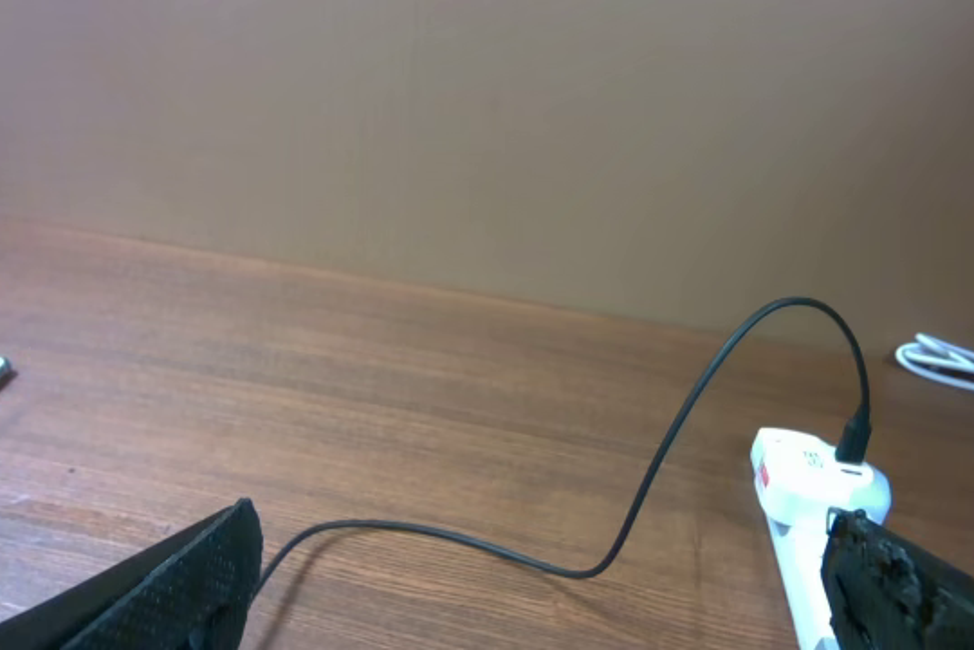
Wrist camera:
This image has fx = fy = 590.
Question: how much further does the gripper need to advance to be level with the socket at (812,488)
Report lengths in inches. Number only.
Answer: 7.3

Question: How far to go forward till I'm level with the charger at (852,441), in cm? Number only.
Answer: 20.5

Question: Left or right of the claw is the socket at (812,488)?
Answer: right

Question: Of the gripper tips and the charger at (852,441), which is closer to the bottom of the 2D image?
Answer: The gripper tips.

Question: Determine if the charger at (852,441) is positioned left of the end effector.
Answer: No.

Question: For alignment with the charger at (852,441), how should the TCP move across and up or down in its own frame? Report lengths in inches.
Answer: right: 6.9, down: 5.1

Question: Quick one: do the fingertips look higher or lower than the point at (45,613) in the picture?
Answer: Higher.

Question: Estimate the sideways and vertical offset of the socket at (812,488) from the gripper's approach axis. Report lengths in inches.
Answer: right: 5.8, down: 5.8

